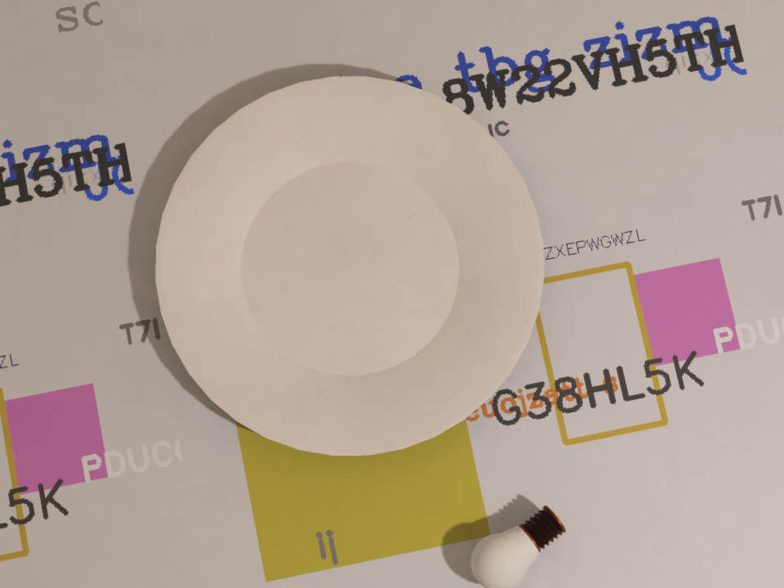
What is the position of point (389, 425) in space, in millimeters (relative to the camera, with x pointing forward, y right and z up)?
(898, -1, -65)

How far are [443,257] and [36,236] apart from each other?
0.677 ft

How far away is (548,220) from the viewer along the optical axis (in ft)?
3.062

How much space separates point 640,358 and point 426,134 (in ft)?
0.513

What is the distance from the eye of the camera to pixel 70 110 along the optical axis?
3.092ft

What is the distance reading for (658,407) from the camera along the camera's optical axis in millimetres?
915

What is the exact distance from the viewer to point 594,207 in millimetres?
935

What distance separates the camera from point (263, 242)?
0.926 metres

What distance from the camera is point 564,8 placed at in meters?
0.956

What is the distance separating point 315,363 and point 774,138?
0.862 ft

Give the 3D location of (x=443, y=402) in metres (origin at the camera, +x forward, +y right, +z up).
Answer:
(0.900, 0.025, -0.053)

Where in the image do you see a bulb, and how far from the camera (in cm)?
(514,550), 87.5 cm

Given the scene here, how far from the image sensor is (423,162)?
3.052ft

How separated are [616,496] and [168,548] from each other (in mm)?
222

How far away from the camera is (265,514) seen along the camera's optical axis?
0.903 metres
